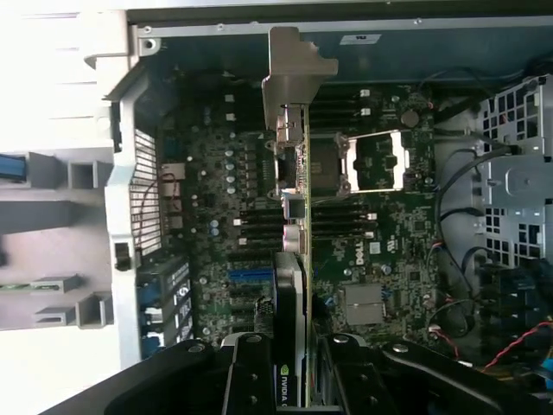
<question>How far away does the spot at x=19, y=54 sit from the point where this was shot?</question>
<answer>The spot at x=19, y=54 sits about 0.391 m away.</answer>
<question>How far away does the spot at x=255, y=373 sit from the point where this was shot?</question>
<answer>The spot at x=255, y=373 sits about 0.086 m away.</answer>
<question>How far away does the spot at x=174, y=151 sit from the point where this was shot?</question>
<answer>The spot at x=174, y=151 sits about 0.374 m away.</answer>
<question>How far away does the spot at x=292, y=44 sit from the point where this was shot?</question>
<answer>The spot at x=292, y=44 sits about 0.127 m away.</answer>
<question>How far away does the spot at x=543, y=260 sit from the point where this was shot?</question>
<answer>The spot at x=543, y=260 sits about 0.309 m away.</answer>
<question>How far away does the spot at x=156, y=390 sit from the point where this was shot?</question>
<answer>The spot at x=156, y=390 sits about 0.083 m away.</answer>
